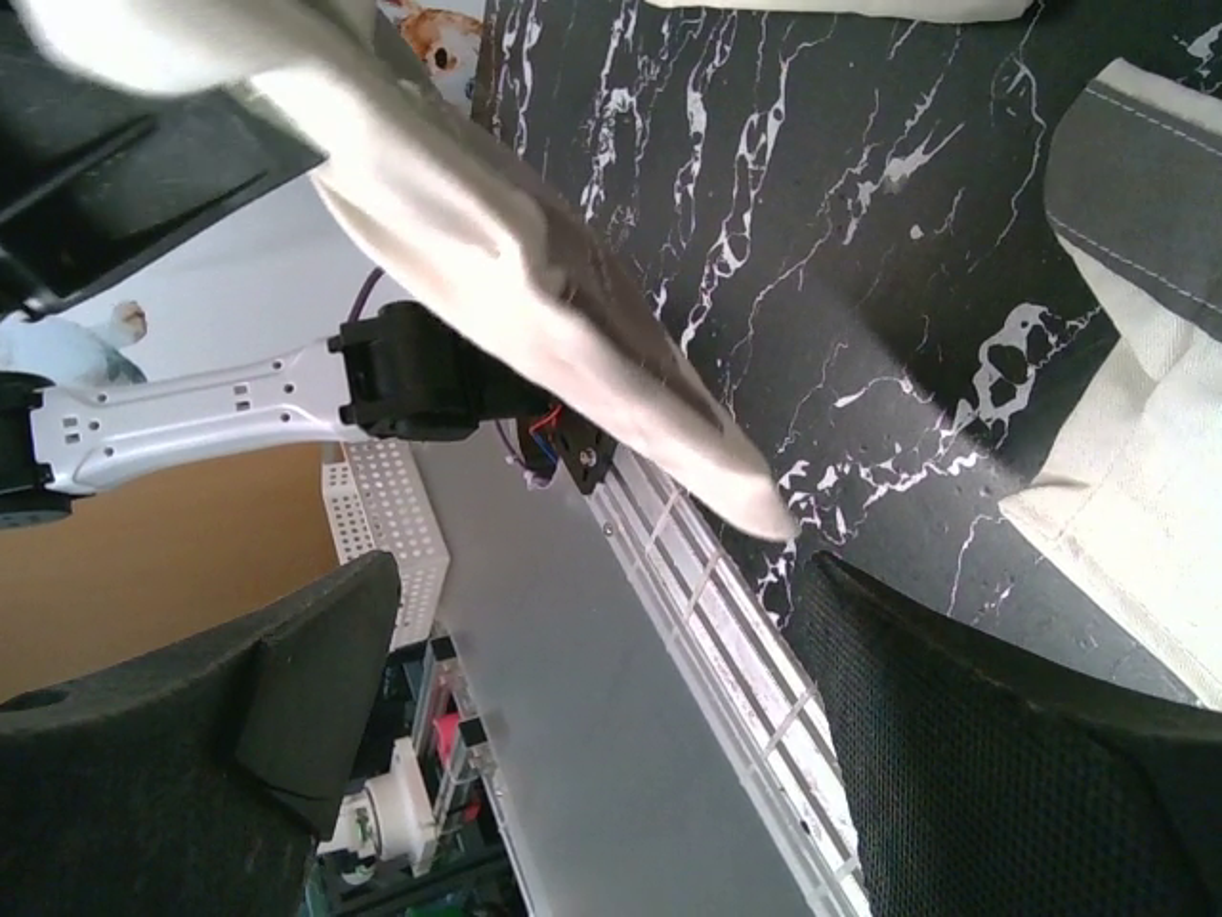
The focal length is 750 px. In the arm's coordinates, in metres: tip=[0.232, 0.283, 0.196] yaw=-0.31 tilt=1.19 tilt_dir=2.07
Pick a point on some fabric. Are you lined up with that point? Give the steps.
Fabric: at (1121, 505)
Where the gripper would land, going straight down: (1081, 487)
Gap right in the picture ≈ 0.013 m
Gap up in the picture ≈ -0.003 m
Picture right, in the arm's axes = (cos(yaw), sin(yaw)) = (cos(-0.31), sin(-0.31)) = (0.952, -0.305)
Picture up, in the arm's axes = (-sin(yaw), cos(yaw)) = (0.305, 0.952)
Move = gap right * picture right + gap up * picture up = 0.013 * (0.952, -0.305) + (-0.003) * (0.305, 0.952) = (0.011, -0.007) m
New position = tip + move = (0.232, 0.283) + (0.011, -0.007) = (0.243, 0.276) m
Distance to move = sqrt(0.011^2 + (-0.007)^2) = 0.013 m
Lined up (within 0.02 m)? 0.013 < 0.02, so yes
